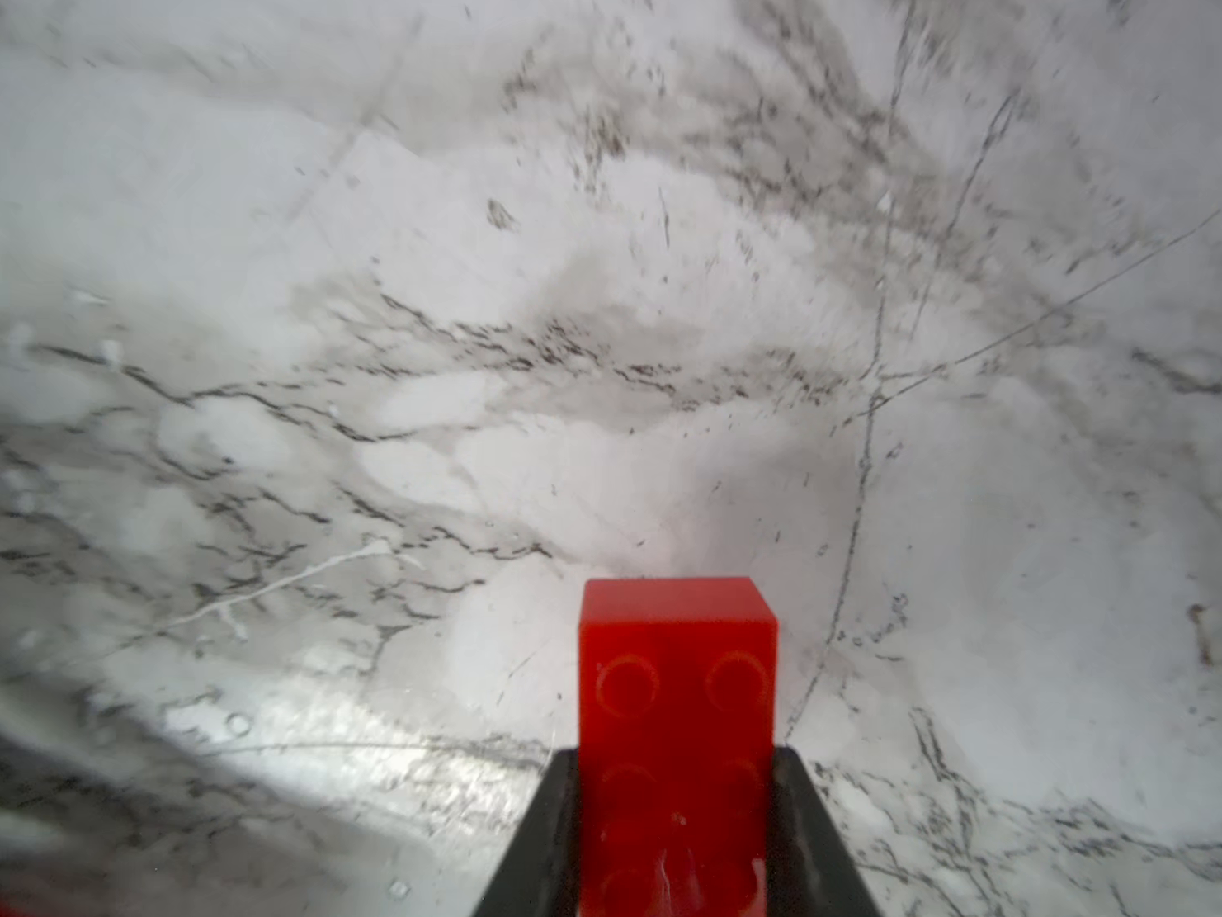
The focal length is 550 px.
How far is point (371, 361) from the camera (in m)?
0.126
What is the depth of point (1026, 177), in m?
0.141
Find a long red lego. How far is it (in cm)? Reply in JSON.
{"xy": [677, 638], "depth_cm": 8.5}
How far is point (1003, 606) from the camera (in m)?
0.147
